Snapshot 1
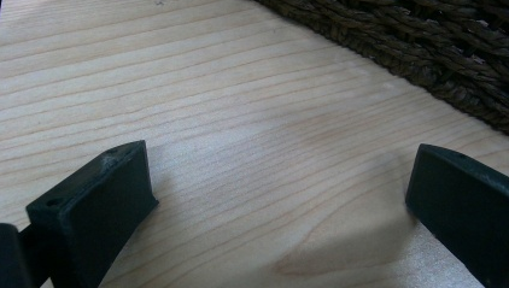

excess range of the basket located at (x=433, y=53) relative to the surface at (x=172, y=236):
2.1 centimetres.
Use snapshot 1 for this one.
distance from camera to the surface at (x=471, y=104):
14.1 centimetres.
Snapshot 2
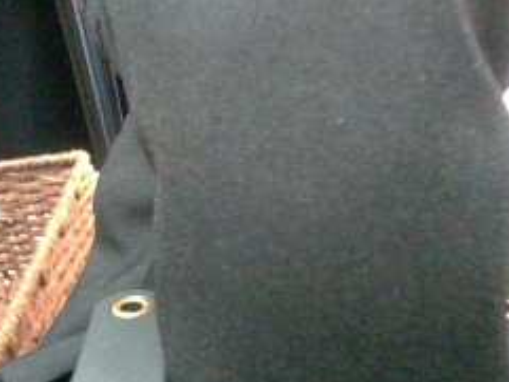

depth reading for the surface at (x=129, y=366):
6.7 centimetres.
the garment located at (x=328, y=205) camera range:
5.7 centimetres.
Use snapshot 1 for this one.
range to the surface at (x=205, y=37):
15.9 centimetres.
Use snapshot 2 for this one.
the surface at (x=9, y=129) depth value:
129.0 centimetres.
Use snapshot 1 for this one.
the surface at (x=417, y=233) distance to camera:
12.0 centimetres.
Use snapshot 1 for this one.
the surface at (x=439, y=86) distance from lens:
14.5 centimetres.
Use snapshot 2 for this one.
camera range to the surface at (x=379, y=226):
5.7 centimetres.
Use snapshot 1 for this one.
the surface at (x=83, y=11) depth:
16.5 centimetres.
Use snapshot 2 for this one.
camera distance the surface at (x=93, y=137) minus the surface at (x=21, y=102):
22.9 centimetres.
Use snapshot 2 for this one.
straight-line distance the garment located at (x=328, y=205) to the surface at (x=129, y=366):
3.8 centimetres.
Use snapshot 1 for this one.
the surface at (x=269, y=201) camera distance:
12.3 centimetres.
